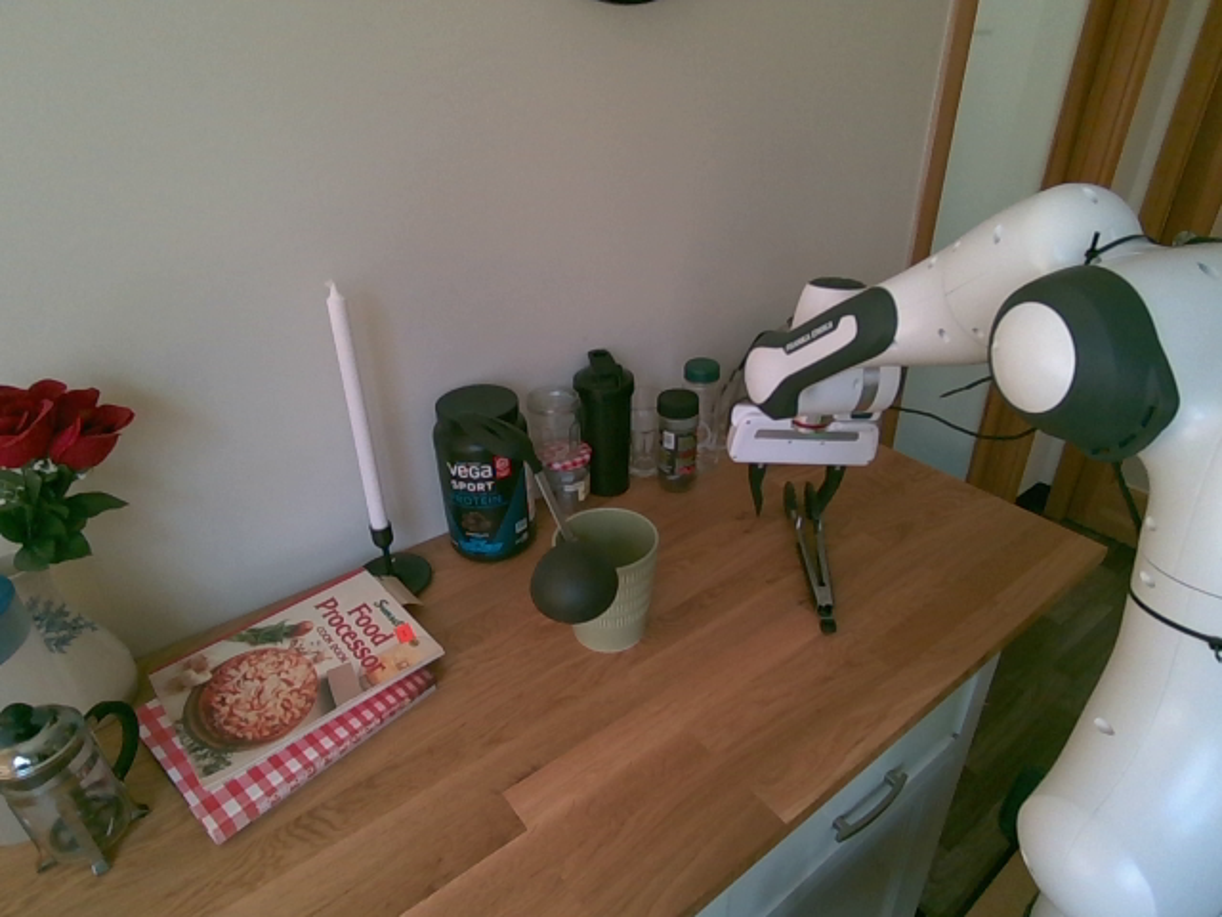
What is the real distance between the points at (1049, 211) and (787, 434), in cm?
50.5
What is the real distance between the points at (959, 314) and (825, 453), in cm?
43.3
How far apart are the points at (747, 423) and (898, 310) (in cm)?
35.3
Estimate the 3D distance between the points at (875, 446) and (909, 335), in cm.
37.8
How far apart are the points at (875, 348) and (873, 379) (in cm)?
16.3
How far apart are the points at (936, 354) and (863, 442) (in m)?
0.37
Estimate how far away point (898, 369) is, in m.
0.83
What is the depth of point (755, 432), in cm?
99.4
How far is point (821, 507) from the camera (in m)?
1.07
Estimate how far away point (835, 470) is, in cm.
103.7
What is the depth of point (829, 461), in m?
1.02
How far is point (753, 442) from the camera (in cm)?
100.2
